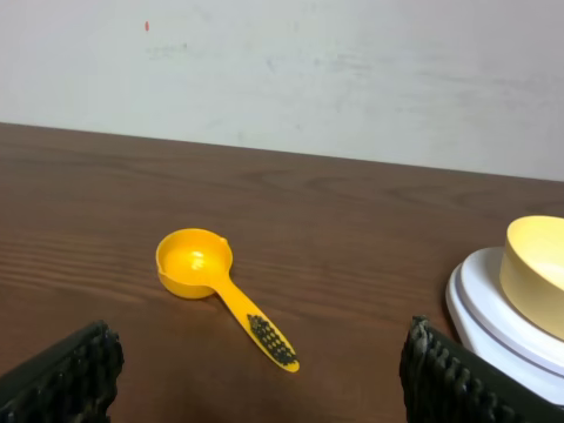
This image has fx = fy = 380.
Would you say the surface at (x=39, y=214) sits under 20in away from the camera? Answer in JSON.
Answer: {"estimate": true}
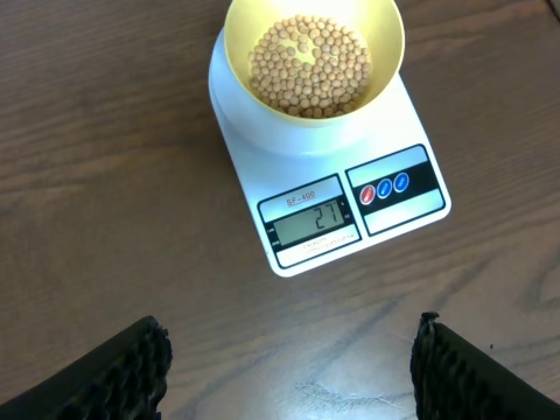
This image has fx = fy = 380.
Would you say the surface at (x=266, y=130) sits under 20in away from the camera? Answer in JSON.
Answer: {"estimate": true}
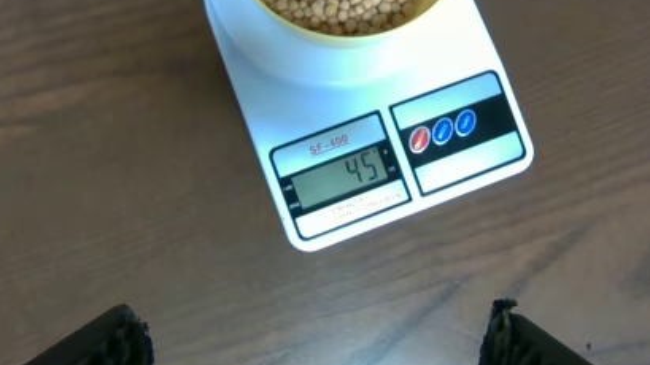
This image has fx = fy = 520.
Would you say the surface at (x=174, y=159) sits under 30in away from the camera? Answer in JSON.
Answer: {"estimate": true}
